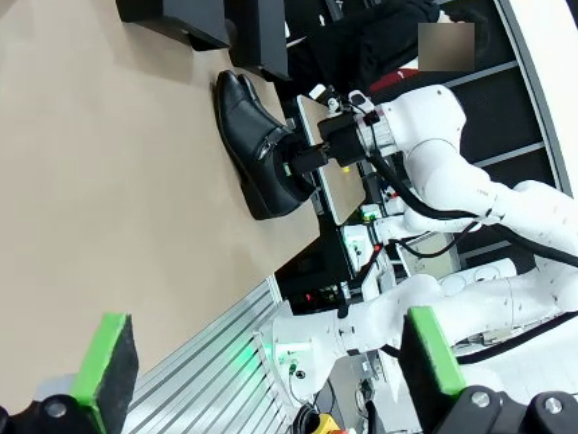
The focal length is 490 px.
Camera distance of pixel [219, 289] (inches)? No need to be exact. about 25 in
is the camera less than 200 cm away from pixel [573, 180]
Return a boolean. false
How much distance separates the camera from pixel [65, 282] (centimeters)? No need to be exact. about 37 cm
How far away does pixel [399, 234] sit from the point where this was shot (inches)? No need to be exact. about 89 in
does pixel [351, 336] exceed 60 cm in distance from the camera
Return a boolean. true
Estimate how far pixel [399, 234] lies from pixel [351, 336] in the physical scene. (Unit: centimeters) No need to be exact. about 130 cm
